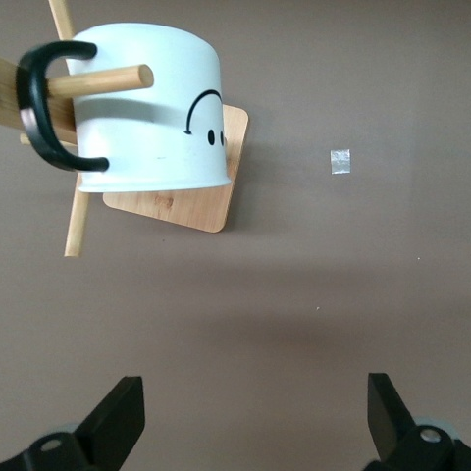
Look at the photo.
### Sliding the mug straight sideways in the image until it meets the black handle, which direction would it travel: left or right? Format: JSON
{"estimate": "left"}

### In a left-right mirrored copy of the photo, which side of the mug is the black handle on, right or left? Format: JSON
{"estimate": "right"}

